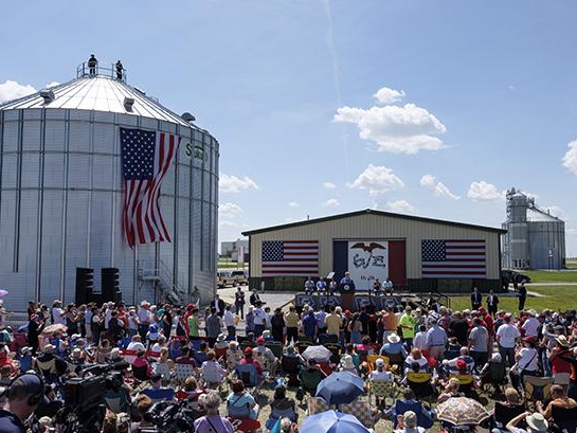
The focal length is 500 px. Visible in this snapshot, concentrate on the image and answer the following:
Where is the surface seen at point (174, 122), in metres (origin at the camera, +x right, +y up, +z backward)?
(-6.84, 5.64, -30.30)

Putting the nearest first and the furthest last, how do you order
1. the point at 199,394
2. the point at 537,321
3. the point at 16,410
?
the point at 16,410
the point at 199,394
the point at 537,321

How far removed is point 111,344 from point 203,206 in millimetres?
17217

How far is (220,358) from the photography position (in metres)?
14.0

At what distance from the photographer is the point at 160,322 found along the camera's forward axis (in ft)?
57.6

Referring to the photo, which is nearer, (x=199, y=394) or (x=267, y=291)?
(x=199, y=394)

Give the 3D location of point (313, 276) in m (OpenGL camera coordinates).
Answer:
(2.11, -5.00, -41.47)

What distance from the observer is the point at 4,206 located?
2714 cm

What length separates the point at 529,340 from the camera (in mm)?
11201

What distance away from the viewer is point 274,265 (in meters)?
42.6

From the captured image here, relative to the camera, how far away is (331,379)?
8.54 m

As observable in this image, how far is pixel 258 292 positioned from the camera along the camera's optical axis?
40.8 metres

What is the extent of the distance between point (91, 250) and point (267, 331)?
15082 mm

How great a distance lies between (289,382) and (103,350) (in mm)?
4757

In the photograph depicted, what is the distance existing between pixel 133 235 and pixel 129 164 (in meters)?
3.94

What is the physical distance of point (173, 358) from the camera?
13372 millimetres

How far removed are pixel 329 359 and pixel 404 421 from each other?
6185 millimetres

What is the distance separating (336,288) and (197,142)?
15.9m

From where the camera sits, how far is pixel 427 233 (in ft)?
133

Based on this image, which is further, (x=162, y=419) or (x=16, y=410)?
(x=162, y=419)

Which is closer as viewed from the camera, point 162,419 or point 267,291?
point 162,419

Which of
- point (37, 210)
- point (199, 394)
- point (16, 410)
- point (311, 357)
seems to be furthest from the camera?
point (37, 210)

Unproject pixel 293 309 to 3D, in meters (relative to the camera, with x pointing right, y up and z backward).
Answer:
(0.18, -3.20, -17.22)
